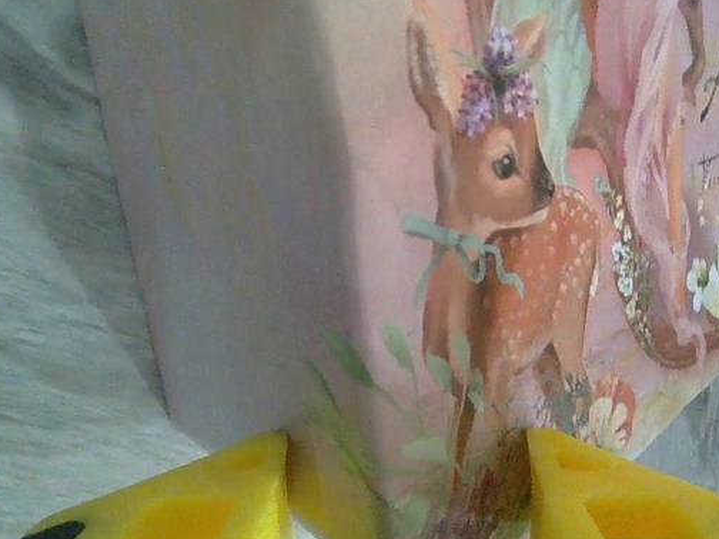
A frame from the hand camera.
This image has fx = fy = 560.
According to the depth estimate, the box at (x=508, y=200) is 8.0 cm from the camera.
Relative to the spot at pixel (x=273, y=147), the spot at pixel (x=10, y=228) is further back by 4.3 cm.
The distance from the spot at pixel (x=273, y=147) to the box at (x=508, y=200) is 3.4 cm.
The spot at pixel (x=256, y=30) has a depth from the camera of 6.9 cm.
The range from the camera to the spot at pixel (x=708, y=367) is 13.3 cm.
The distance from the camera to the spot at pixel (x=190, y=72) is 8.5 cm.
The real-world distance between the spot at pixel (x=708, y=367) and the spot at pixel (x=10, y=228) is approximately 16.1 cm.
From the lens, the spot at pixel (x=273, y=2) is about 6.5 cm away.
